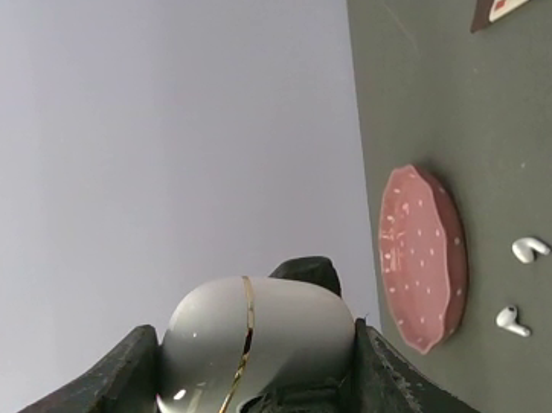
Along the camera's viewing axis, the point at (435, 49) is 59cm out.
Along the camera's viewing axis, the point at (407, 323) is 66cm out.
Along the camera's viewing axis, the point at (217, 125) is 88cm out.
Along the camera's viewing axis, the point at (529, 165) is 44cm out.
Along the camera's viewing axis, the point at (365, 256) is 88cm out.
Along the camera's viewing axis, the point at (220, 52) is 89cm out.
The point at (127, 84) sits 87cm from the camera.
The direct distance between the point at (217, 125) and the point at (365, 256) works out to 29cm.
